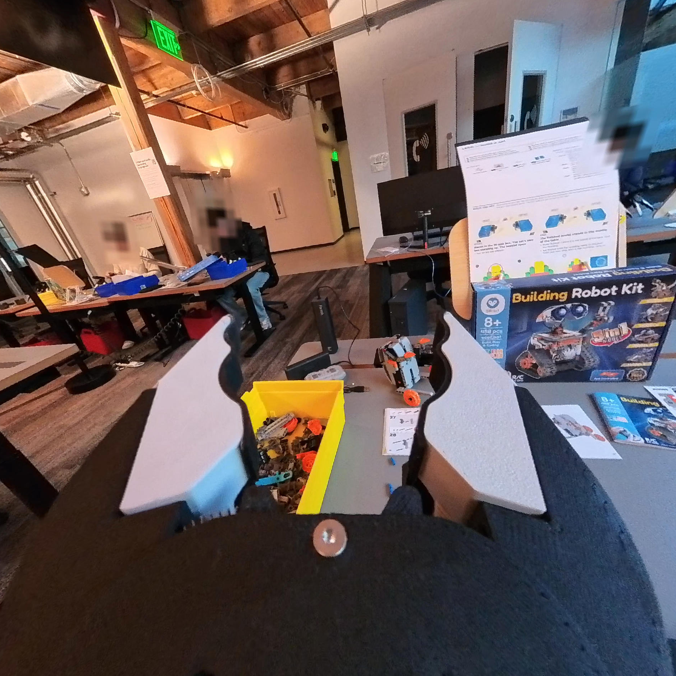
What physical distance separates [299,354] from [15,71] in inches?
241.25

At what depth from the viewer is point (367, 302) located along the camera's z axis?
3325 mm

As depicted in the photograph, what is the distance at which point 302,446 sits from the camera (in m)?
0.577

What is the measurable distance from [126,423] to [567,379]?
0.757 meters

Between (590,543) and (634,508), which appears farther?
(634,508)

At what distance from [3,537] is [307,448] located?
1.904m

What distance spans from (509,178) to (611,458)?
570mm

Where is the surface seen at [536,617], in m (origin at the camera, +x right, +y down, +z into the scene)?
(0.029, 0.040, 0.041)

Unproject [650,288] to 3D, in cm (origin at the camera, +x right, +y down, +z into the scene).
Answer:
(53.4, -8.5, 49.1)

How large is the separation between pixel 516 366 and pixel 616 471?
0.236 meters

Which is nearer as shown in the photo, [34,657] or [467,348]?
[34,657]

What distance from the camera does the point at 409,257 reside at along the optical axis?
5.854ft

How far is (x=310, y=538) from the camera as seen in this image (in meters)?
0.051

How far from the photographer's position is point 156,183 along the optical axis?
9.980 ft

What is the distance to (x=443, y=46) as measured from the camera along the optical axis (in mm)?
3477

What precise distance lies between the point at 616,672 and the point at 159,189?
394.0 centimetres

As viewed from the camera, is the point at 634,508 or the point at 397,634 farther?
the point at 634,508

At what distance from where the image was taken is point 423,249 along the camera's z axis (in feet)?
5.859

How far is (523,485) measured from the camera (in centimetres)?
6.2

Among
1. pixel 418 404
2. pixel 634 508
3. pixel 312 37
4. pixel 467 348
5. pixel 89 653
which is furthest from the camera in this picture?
pixel 312 37

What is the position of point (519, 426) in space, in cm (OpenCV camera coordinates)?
(4.7, 2.3, 7.4)

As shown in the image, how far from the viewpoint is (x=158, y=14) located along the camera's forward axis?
2.976m

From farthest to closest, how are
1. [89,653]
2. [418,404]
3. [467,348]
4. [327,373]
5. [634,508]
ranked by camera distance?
1. [327,373]
2. [418,404]
3. [634,508]
4. [467,348]
5. [89,653]
